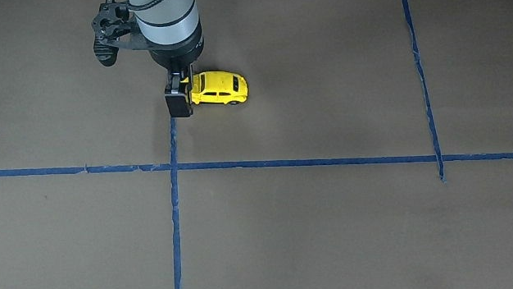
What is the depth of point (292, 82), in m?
0.90
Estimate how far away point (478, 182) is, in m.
0.85
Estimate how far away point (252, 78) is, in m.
0.89
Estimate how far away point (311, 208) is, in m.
0.82
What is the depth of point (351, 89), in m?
0.90
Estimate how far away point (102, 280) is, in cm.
76.4
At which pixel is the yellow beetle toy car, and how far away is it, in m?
(209, 87), 0.852 m
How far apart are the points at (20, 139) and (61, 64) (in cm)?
13.5
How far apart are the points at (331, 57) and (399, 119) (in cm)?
14.5
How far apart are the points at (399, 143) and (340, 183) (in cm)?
11.7
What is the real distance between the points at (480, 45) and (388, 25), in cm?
15.3
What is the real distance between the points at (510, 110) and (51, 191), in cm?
71.5
